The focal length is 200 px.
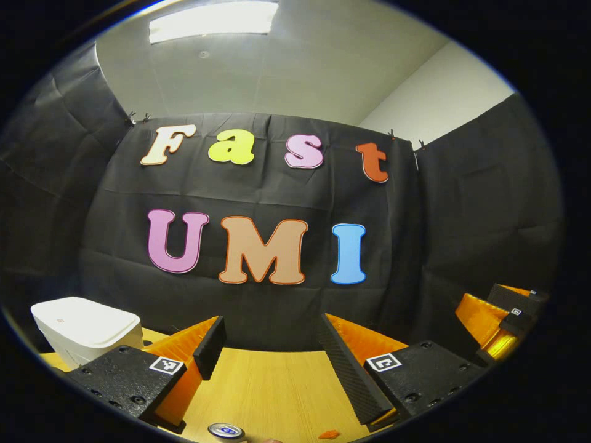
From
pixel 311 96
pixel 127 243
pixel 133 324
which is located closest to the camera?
pixel 133 324

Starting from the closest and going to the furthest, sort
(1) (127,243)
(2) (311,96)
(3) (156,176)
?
(1) (127,243) < (3) (156,176) < (2) (311,96)

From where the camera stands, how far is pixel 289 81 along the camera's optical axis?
1.44 m

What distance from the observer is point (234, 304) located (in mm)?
681

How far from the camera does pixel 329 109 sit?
1806mm

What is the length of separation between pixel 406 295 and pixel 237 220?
2.617 ft

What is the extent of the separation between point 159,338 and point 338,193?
103.8 cm

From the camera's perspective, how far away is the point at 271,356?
1.878ft

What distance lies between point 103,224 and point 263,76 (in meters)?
1.91

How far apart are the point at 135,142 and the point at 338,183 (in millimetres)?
1148

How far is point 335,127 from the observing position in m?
0.93

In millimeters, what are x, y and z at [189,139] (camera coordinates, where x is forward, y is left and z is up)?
(817, 531, 490)

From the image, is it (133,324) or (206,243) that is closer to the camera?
(133,324)

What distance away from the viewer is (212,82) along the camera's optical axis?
4.465 ft

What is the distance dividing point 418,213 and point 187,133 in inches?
48.52

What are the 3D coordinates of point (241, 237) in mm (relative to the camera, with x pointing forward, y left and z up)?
(741, 210, -73)

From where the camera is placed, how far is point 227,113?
0.89 meters

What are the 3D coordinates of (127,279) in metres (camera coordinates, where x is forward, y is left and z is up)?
(0.594, 0.744, -0.302)

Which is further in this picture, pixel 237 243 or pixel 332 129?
pixel 332 129

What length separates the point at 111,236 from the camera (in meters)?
0.61

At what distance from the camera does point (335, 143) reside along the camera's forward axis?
89.6 cm

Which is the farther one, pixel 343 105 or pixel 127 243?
pixel 343 105

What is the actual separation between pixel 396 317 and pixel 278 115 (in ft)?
4.09
